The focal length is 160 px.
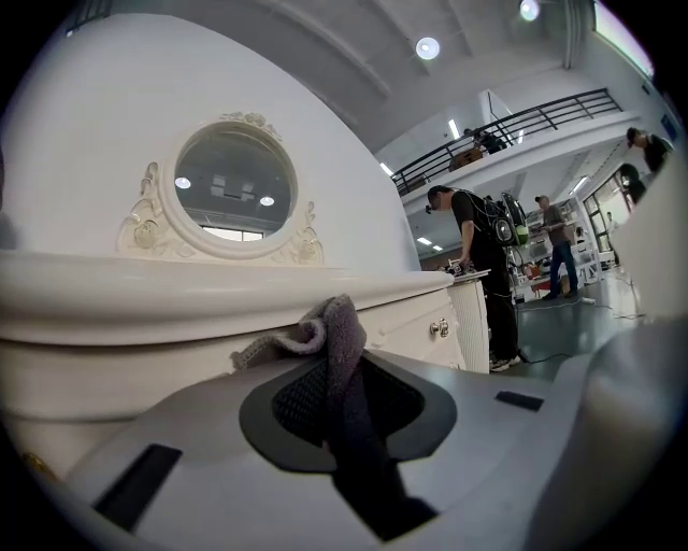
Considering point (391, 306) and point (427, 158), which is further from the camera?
point (427, 158)

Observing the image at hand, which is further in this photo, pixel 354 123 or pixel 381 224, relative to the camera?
pixel 354 123

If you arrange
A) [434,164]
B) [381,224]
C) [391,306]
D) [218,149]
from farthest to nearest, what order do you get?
[434,164], [381,224], [218,149], [391,306]

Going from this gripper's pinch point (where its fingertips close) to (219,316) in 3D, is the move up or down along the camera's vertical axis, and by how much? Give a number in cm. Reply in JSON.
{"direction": "up", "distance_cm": 3.3}

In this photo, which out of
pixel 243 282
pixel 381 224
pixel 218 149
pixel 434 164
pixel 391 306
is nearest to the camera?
pixel 243 282

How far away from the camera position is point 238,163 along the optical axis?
0.497 m

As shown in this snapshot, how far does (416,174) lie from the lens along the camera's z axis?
350.6 cm

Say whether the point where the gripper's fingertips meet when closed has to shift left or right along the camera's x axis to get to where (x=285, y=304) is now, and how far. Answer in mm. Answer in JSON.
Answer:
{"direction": "left", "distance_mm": 44}

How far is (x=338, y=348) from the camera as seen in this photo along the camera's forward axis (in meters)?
0.091

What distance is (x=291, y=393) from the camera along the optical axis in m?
0.062

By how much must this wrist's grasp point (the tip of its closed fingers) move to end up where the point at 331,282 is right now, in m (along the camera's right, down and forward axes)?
(-0.016, -0.047, 0.005)

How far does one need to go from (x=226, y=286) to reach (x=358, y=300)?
90 mm

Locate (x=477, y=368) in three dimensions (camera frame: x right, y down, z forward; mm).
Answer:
(798, 559, 714)

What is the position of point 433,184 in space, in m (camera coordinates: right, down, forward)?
(1.968, -1.941, 2.987)

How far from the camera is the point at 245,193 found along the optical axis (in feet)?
1.658

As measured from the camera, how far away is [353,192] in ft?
3.168

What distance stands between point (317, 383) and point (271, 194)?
68.6cm

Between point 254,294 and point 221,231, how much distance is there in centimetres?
48.9

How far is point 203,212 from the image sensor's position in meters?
0.383

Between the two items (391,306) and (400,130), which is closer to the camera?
(391,306)

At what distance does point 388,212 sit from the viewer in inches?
53.09

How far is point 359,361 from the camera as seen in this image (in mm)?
92

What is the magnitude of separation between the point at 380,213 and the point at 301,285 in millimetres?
1229

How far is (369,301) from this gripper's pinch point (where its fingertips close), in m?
0.042

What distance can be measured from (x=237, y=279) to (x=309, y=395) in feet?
0.226

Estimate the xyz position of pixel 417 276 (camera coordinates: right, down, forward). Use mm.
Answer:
(102, 3, 209)

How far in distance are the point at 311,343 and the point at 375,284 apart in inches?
2.96
